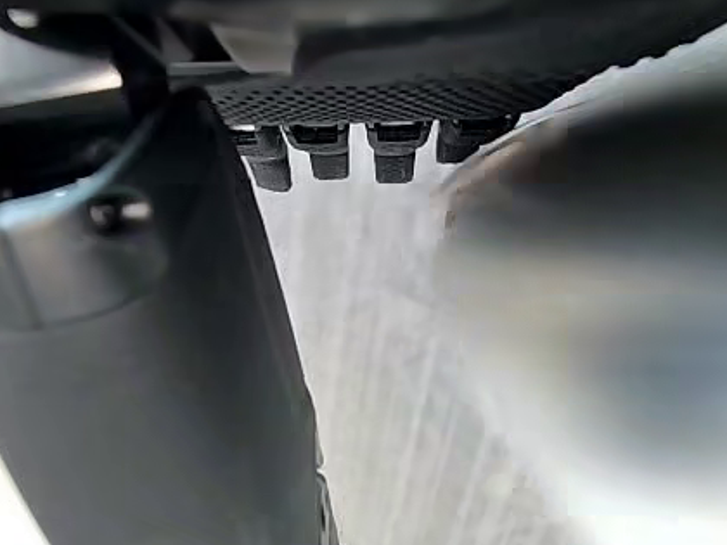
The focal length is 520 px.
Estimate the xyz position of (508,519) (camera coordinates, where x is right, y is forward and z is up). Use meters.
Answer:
(0.235, 0.846, -0.400)

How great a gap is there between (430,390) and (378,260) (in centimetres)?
22.1

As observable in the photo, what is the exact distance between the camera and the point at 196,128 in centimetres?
6.1

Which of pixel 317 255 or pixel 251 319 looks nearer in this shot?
pixel 251 319

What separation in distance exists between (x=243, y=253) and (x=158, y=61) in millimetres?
25

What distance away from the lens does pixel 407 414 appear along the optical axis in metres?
0.832

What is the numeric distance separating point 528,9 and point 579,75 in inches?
0.74

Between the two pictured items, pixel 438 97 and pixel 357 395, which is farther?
pixel 357 395

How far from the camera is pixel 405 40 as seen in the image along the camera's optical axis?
64mm

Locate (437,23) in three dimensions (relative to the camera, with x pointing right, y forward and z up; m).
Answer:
(0.008, 0.059, 0.028)

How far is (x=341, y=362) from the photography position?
0.844 m

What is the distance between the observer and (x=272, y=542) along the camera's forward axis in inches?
2.80

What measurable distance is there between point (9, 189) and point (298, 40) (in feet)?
0.121

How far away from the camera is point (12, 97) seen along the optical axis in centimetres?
5.5

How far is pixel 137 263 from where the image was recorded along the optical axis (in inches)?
2.04

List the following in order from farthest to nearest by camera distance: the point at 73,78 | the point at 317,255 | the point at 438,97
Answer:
1. the point at 317,255
2. the point at 438,97
3. the point at 73,78

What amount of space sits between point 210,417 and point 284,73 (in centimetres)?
4.7

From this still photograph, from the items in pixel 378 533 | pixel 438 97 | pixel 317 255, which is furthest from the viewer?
pixel 378 533

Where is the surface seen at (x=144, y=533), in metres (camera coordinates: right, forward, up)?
(-0.027, 0.063, -0.032)

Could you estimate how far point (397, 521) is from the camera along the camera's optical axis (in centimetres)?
95.0

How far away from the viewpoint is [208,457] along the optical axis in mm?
62

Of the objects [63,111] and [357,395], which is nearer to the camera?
[63,111]
